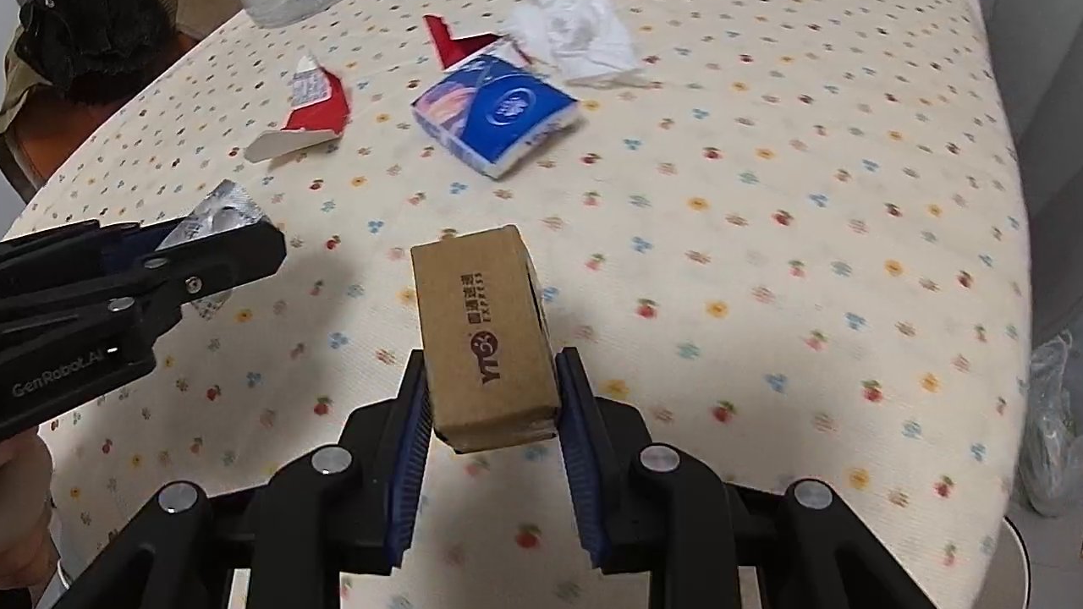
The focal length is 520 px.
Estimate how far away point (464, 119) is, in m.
0.243
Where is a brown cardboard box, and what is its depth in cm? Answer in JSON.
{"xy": [487, 345], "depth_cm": 10.7}
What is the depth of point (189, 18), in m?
0.588
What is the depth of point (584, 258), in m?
0.199
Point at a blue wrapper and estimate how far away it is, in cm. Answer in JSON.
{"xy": [487, 112], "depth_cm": 24.0}
